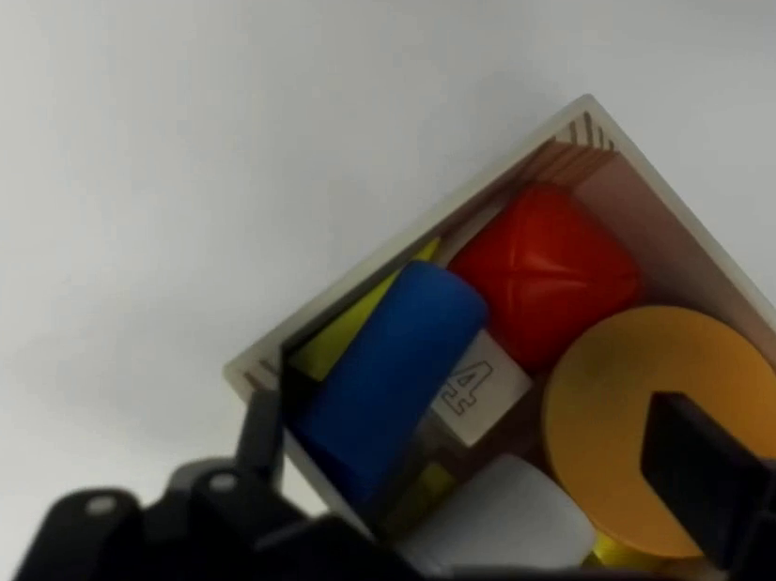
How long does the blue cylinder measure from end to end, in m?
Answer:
0.063
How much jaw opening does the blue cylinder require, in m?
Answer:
0.027
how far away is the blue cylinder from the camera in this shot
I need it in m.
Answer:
0.178
